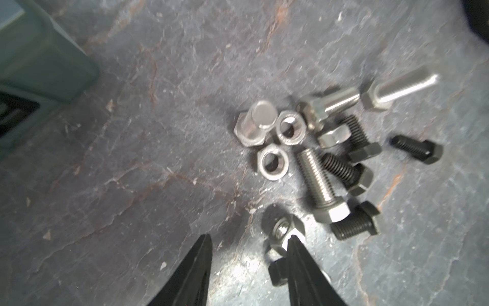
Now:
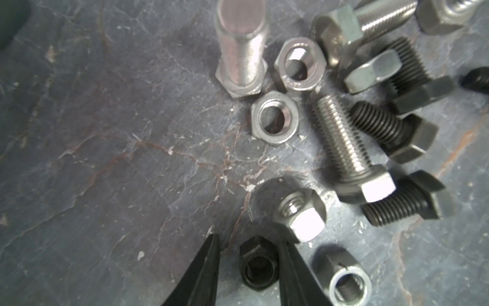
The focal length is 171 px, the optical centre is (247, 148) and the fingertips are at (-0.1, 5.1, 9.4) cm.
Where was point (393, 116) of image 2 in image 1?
[348, 164]
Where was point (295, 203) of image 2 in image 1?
[284, 225]
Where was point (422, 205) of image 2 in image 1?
[368, 224]
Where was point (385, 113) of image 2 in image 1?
[343, 162]
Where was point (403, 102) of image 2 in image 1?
[354, 155]
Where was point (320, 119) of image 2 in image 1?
[302, 164]
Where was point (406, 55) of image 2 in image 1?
[355, 126]
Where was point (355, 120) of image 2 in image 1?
[325, 166]
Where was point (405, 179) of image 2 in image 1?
[358, 206]
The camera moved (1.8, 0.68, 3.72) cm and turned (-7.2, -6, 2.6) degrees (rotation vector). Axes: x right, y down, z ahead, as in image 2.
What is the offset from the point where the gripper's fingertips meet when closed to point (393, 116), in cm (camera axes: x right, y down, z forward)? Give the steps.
Match in image 1: (348, 164)
Lens distortion: small, but non-square pixels can throw off triangulation
Depth ≈ 8.4 cm
Right of the camera ≈ 7.2 cm
Down from the camera ≈ -1.4 cm
Offset = (right, down, depth) − fingertips = (7.2, -1.4, 8.4) − (-0.1, 5.1, 9.4) = (7.3, -6.5, -1.0) cm
Between the fingers? no
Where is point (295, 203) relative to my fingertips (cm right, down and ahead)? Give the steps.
Match in image 1: (284, 225)
Lens distortion: small
Corrected for the turn = (284, 225) rotated by (7.2, 6, -2.6) degrees = (304, 200)
Shift in x = 304 − 295 = 9 px, too small to triangulate
Depth ≈ 8.7 cm
Right of the camera ≈ 2.4 cm
Down from the camera ≈ 2.6 cm
Offset = (right, down, depth) − fingertips = (2.4, 2.6, 8.7) − (-0.1, 5.1, 9.4) = (2.5, -2.5, -0.7) cm
Between the fingers? no
